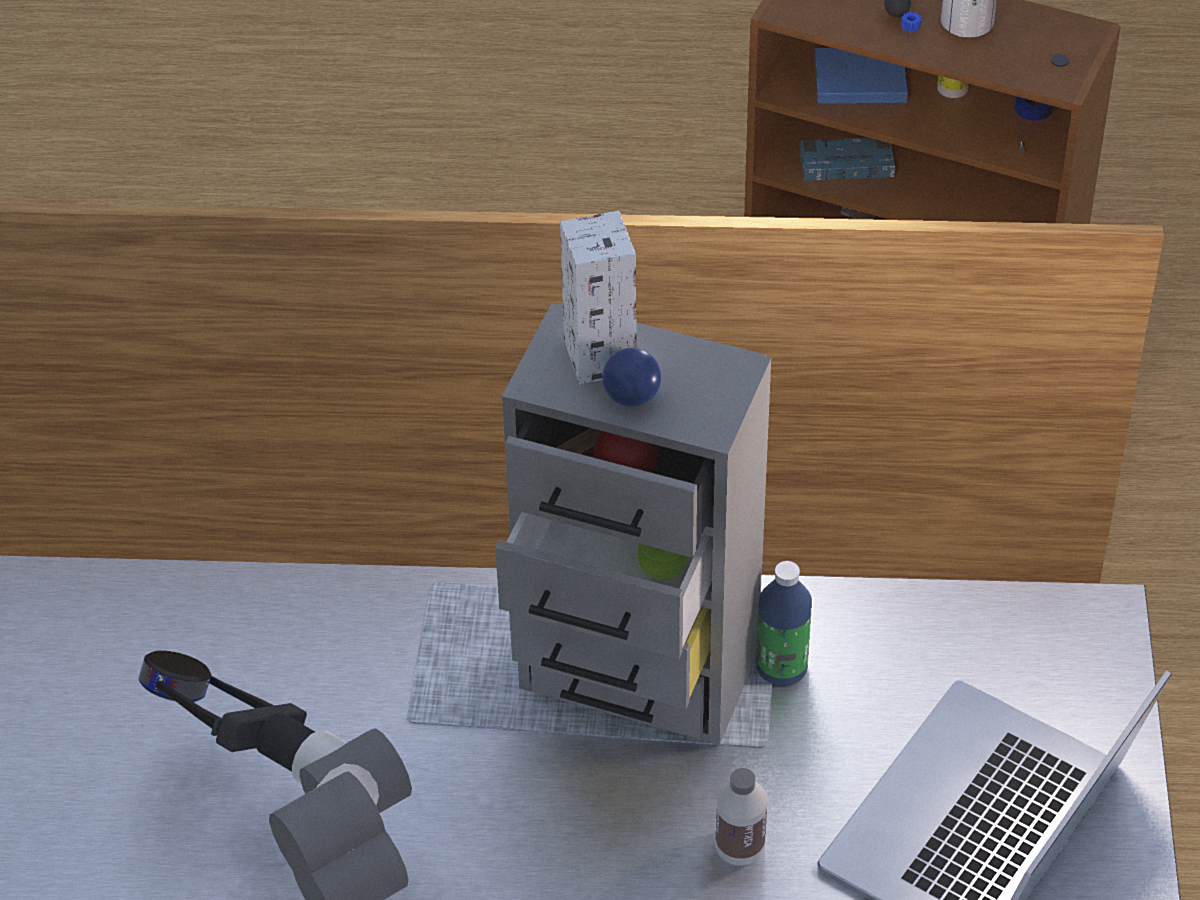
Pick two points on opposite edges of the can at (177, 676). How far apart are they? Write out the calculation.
Real span ≈ 8.2 cm
Edges: (142, 666), (207, 686)
Apparent span = √((207 − 142)² + (686 − 666)²) = 68 px
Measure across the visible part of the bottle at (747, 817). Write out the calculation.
Real span ≈ 6.0 cm
Edges: (716, 817), (766, 817)
Apparent span = 766 − 716 = 50 px
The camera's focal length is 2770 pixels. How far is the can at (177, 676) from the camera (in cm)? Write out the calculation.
Distance = focal length × real span / apparent span = 2770 × 8.2 / 68 = 334.0 cm
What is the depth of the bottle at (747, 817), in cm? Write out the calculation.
Distance = focal length × real span / apparent span = 2770 × 6.0 / 50 = 332.4 cm
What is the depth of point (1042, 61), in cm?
410.6
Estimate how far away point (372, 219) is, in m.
3.684
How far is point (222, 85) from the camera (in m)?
5.314
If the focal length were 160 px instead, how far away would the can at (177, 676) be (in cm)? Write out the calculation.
Distance = focal length × real span / apparent span = 160 × 8.2 / 68 = 19.3 cm
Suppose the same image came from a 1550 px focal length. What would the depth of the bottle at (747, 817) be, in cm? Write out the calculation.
Distance = focal length × real span / apparent span = 1550 × 6.0 / 50 = 186.0 cm
